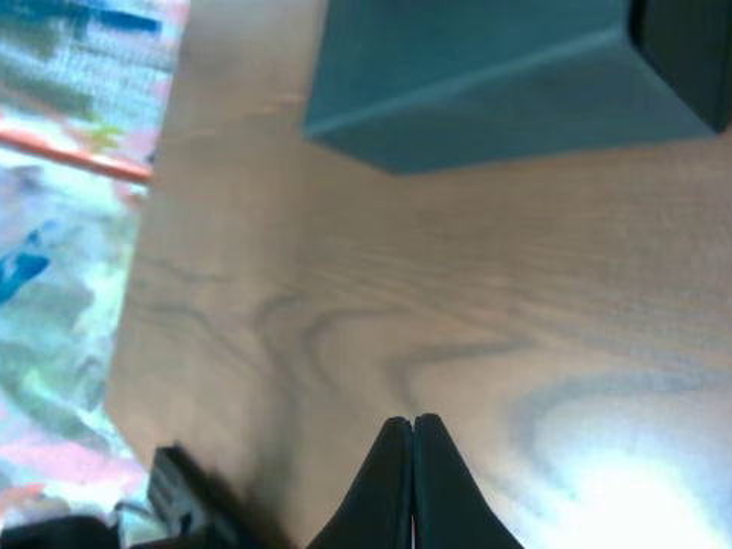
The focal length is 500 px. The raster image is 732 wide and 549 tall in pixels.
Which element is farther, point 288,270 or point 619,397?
point 288,270

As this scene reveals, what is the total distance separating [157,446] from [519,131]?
596 millimetres

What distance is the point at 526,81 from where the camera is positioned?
0.551 feet

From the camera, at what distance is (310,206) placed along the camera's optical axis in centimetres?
43.5

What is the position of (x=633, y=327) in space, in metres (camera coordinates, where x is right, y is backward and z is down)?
(0.116, -0.206, 0.023)

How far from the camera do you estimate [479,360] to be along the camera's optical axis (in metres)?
0.268

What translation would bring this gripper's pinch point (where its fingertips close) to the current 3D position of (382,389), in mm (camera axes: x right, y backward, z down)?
(4, -232, 41)

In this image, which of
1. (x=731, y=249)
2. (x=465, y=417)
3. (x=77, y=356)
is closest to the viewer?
(x=731, y=249)

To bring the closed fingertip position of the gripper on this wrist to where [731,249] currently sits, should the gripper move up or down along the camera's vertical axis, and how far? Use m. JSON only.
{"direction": "up", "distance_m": 0.044}

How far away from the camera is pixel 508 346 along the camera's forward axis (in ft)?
0.834

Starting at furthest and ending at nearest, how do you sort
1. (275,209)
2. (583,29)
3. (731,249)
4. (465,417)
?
(275,209)
(465,417)
(731,249)
(583,29)

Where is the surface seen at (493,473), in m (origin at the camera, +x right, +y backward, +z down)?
(0.066, -0.250, 0.102)

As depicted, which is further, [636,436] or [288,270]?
[288,270]

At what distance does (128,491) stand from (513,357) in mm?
1187

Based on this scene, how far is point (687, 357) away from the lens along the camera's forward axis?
7.37 inches

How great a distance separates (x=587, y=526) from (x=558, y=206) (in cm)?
14.9

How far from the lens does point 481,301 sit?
0.273m

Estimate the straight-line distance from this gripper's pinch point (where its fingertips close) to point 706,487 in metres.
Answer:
0.153

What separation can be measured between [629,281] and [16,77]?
1.109 meters

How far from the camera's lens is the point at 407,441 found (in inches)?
3.16

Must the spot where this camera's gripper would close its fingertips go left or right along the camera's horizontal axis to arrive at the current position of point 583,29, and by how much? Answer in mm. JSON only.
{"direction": "right", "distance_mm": 58}

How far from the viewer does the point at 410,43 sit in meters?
0.216

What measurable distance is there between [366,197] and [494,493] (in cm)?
22.0

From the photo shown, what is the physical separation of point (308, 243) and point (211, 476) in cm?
26.4

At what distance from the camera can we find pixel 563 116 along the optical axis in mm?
191

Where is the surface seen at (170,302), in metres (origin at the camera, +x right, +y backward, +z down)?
(-0.260, -0.684, 0.038)

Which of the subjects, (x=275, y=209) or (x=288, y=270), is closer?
(x=288, y=270)
